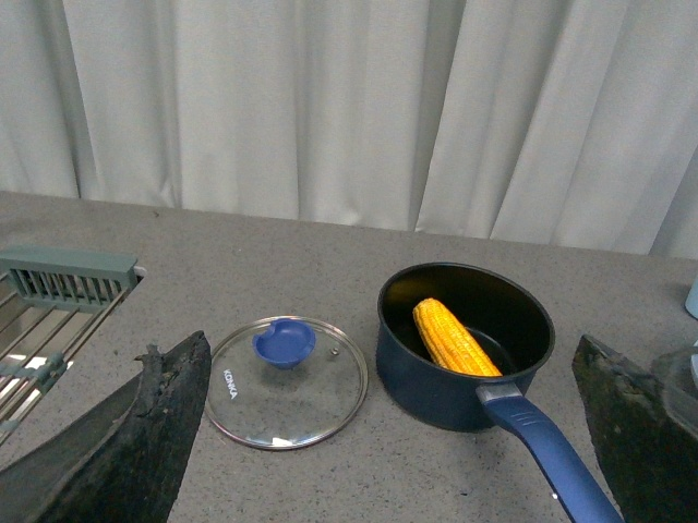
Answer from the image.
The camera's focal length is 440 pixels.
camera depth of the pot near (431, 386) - 0.380 m
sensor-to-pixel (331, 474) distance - 0.366 m
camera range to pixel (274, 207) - 0.732 m
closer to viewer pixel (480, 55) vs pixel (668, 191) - Pixel (480, 55)
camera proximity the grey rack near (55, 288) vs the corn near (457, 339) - The corn
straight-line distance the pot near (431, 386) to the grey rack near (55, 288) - 0.568 m
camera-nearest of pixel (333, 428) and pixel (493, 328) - Pixel (333, 428)
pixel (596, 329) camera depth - 0.552 m
